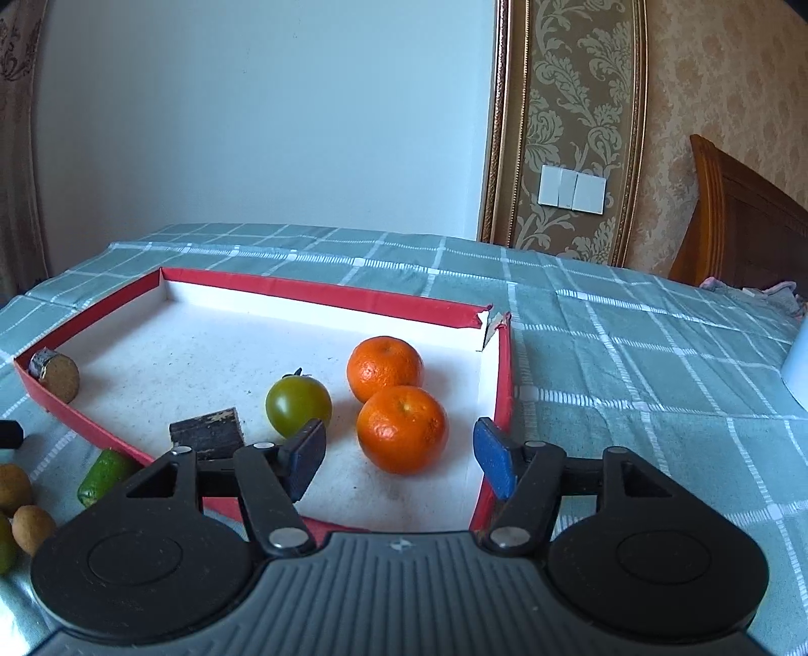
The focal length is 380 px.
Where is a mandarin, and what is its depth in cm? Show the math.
Position in the image: (402, 433)
Endpoints: (357, 430), (446, 430)
Size in pixels = 446 - 357 = 89 px
Physical size ≈ 4.2 cm
Distance from the camera = focal length * physical size / size in pixels = 380 * 4.2 / 89 = 17.9 cm
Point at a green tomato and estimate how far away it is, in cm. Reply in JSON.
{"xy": [296, 399], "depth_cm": 18.1}
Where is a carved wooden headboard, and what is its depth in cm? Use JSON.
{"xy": [719, 242], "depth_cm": 74.0}
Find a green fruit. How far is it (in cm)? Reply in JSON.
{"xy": [113, 468], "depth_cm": 12.4}
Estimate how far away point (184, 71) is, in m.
0.618
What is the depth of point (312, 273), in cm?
42.3
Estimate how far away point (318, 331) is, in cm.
29.1
